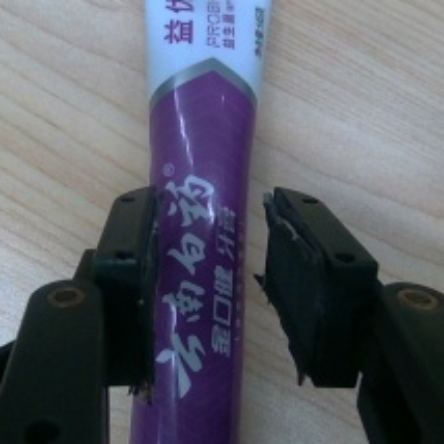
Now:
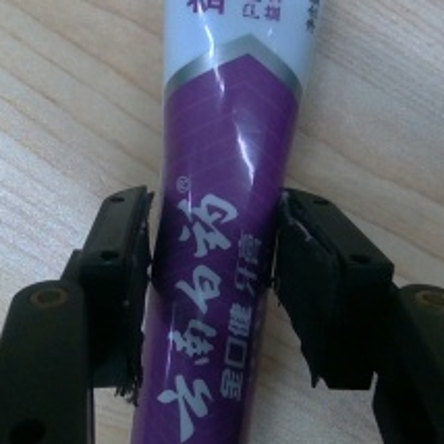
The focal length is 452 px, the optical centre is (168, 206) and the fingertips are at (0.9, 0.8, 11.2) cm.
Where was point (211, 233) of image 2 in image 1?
[194, 206]
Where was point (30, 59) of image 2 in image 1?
[35, 93]
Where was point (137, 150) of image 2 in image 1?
[127, 163]
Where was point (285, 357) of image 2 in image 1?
[267, 342]
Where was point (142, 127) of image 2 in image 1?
[130, 144]
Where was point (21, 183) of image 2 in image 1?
[27, 195]
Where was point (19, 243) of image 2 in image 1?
[25, 250]
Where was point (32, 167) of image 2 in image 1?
[36, 180]
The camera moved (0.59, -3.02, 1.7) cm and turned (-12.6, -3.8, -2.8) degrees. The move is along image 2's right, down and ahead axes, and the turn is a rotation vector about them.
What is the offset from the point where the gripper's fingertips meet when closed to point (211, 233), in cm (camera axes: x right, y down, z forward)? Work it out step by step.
Same point in image 1: (194, 206)
Lens distortion: small
With the camera's turn undone = (194, 206) rotated by (12.6, 3.8, 2.8) degrees = (228, 107)
Disparity in y = 107 - 233 = -126 px
Pixels from centre = 107 - 206 = -99 px
Depth = (focal length * move down - pixels from centre * move ahead) / disparity = (452 * (-3.02) - (-99) * 1.7) / (-126) = (-1365.04 - (-168.3)) / (-126) = -1196.74 / (-126) = 9.5 cm
Right of the camera = (x - centre x) * depth / focal length = (211 - 168) * 9.5 / 452 = 0.9 cm
Down from the camera = (y - centre y) * depth / focal length = (233 - 206) * 9.5 / 452 = 0.6 cm
From the fingertips = (right, down, depth) - fingertips = (0.9, 0.6, 9.5) - (0.9, 0.8, 11.2) = (0.0, -0.2, -1.7) cm
Would the fingertips close on that exact spot? yes
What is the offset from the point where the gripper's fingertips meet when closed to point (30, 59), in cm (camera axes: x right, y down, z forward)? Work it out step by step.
Same point in image 1: (35, 93)
Lens distortion: small
With the camera's turn undone = (35, 93) rotated by (12.6, 3.8, 2.8) degrees = (66, -24)
Disparity in y = -24 - 59 = -83 px
Pixels from centre = -24 - 206 = -230 px
Depth = (focal length * move down - pixels from centre * move ahead) / disparity = (452 * (-3.02) - (-230) * 1.7) / (-83) = (-1365.04 - (-391)) / (-83) = -974.04 / (-83) = 11.7 cm
Right of the camera = (x - centre x) * depth / focal length = (30 - 168) * 11.7 / 452 = -3.6 cm
Down from the camera = (y - centre y) * depth / focal length = (59 - 206) * 11.7 / 452 = -3.8 cm
From the fingertips = (right, down, depth) - fingertips = (-3.6, -3.8, 11.7) - (0.9, 0.8, 11.2) = (-4.5, -4.6, 0.5) cm
Would the fingertips close on that exact spot? no
